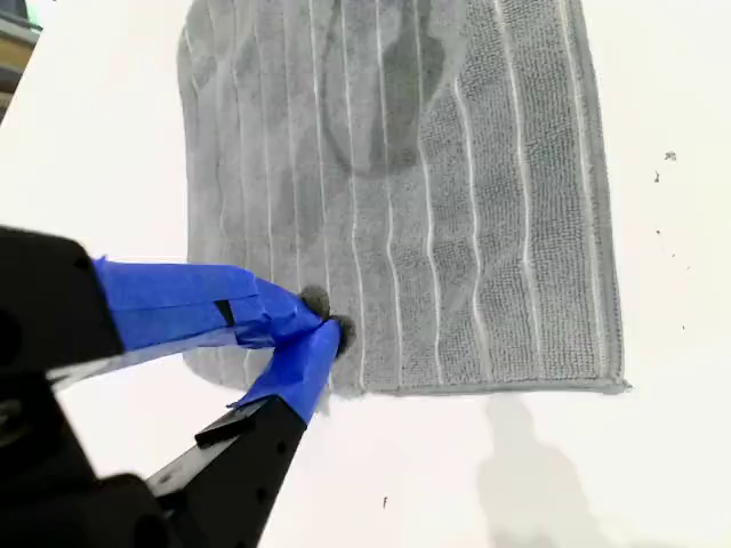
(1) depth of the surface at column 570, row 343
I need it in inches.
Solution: 8.1
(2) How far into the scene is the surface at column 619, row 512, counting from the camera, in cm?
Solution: 19.2
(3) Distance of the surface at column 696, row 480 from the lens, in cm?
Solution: 17.9
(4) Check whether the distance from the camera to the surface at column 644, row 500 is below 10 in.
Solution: Yes
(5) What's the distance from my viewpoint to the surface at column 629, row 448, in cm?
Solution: 19.1
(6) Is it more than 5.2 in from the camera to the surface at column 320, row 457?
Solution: Yes
